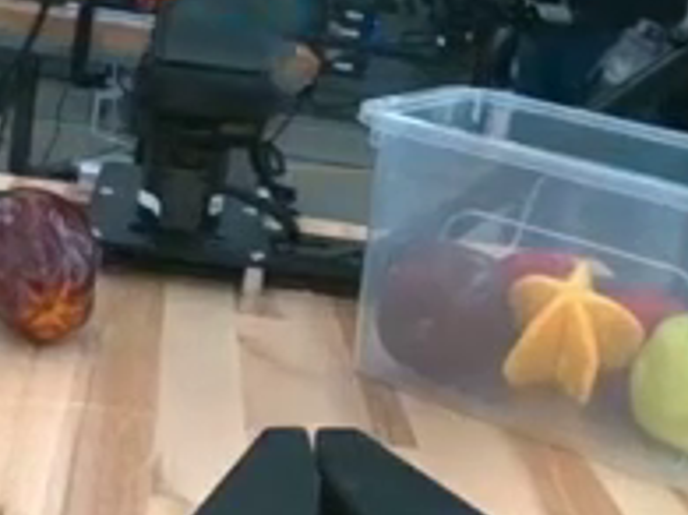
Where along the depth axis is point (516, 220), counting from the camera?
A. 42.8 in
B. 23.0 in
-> B. 23.0 in
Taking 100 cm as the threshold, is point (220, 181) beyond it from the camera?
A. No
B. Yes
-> A. No
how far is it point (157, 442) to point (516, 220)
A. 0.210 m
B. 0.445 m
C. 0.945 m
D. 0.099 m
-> A. 0.210 m
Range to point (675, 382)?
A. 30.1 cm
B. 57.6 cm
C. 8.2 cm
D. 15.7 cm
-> B. 57.6 cm
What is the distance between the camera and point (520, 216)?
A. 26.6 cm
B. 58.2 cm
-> B. 58.2 cm
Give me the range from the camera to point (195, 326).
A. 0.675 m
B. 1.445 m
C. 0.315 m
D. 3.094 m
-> A. 0.675 m
